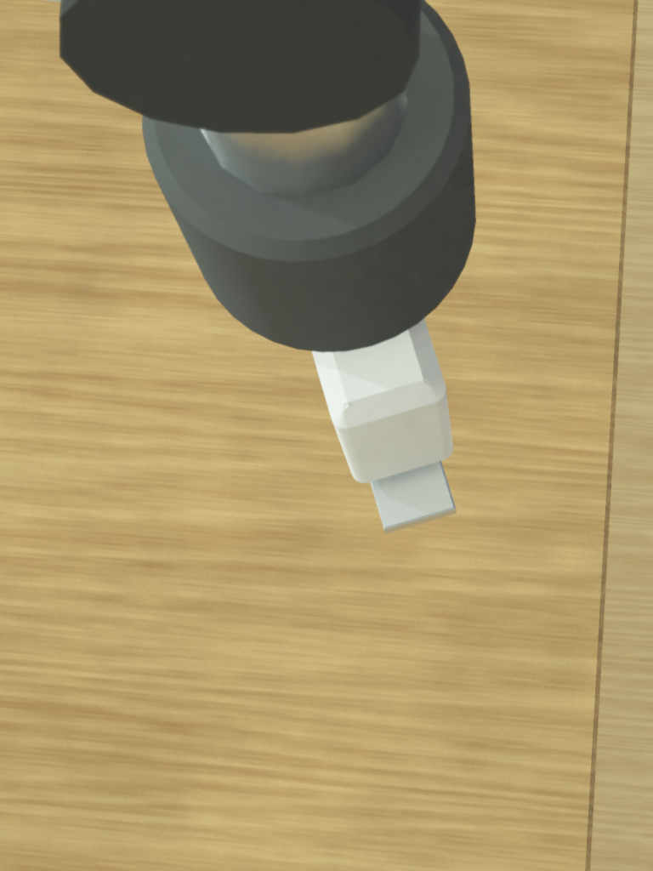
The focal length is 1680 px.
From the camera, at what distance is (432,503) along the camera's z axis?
415 millimetres

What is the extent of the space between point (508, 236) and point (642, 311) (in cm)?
64.5

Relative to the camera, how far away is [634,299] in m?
1.318

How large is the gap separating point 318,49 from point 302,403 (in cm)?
44.3

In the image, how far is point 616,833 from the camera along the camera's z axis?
1213 mm

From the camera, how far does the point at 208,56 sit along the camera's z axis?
24.3cm

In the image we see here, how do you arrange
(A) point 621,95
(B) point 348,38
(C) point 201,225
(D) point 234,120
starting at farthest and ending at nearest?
(A) point 621,95, (C) point 201,225, (D) point 234,120, (B) point 348,38

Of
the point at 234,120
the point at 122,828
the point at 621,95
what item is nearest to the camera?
the point at 234,120

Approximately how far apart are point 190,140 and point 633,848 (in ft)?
3.252

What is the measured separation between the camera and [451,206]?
32.6 centimetres

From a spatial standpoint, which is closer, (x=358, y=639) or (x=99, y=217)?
(x=358, y=639)

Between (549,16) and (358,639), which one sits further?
(549,16)

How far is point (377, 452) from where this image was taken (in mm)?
390

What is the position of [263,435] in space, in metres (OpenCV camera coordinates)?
(-0.026, 0.000, 0.678)

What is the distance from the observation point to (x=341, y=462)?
0.673 metres

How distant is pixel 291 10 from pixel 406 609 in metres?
0.446

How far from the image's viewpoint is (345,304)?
0.335 metres

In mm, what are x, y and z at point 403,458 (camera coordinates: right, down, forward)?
(18, 5, 401)

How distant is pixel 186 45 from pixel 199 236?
0.082 m

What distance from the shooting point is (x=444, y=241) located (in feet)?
1.101

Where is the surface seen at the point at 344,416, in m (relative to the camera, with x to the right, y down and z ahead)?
(0.004, -0.004, 0.364)

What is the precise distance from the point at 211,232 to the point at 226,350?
1.231 ft
